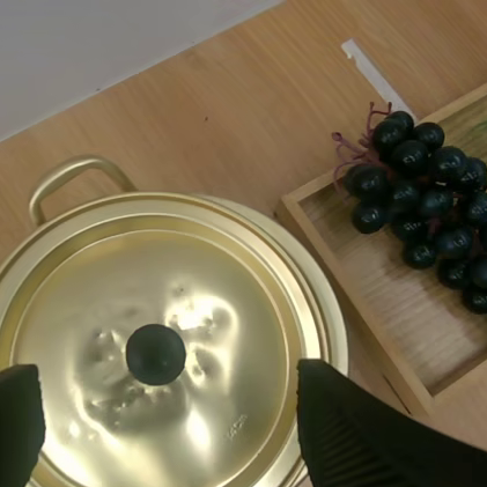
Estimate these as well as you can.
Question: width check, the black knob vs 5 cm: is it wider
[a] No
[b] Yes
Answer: [a] No

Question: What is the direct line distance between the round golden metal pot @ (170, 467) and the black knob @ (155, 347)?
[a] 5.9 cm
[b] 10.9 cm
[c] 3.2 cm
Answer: [a] 5.9 cm

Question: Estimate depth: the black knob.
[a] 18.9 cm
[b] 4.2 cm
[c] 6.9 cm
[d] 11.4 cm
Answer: [a] 18.9 cm

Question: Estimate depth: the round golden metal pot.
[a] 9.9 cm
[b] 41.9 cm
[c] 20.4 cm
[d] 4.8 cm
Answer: [c] 20.4 cm

